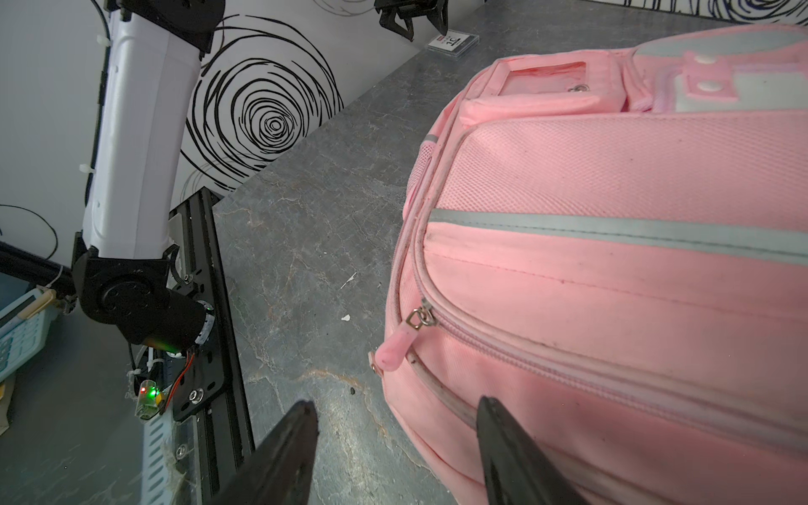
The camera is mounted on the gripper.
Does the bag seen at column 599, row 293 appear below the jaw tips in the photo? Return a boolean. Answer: False.
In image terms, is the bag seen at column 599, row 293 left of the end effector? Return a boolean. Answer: false
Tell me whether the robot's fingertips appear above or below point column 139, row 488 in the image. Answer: The robot's fingertips appear above point column 139, row 488 in the image.
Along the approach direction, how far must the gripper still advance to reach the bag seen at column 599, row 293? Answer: 2.9 centimetres ahead.
